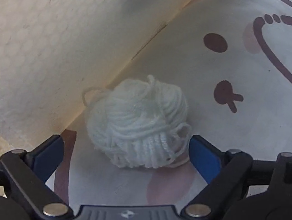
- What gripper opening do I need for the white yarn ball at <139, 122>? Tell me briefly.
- 6.6 centimetres, roughly.
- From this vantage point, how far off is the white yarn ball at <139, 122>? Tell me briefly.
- It's 13.2 centimetres away.
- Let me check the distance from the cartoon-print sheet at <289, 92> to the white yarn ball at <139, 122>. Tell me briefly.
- It comes to 17.1 centimetres.
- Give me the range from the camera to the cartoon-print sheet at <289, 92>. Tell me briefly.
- Close to 20.1 centimetres.
